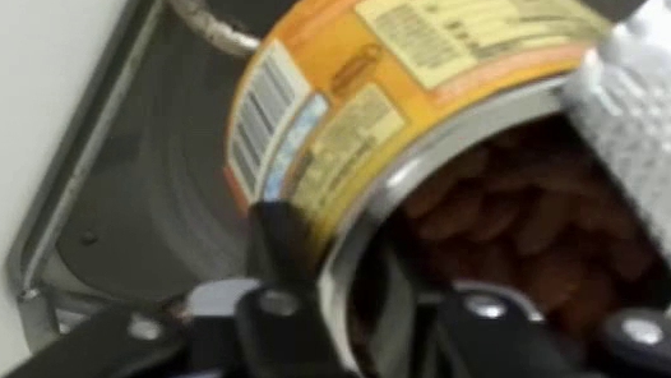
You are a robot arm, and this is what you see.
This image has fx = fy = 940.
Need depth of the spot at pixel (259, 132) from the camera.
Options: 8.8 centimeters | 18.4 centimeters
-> 18.4 centimeters
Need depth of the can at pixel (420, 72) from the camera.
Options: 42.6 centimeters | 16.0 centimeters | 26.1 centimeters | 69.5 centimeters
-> 16.0 centimeters
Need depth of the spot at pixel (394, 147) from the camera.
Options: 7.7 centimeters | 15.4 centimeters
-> 15.4 centimeters
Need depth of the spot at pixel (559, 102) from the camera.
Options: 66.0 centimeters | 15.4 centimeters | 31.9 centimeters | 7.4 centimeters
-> 15.4 centimeters
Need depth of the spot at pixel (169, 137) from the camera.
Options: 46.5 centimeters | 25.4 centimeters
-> 25.4 centimeters
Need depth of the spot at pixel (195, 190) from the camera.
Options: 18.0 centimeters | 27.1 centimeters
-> 27.1 centimeters
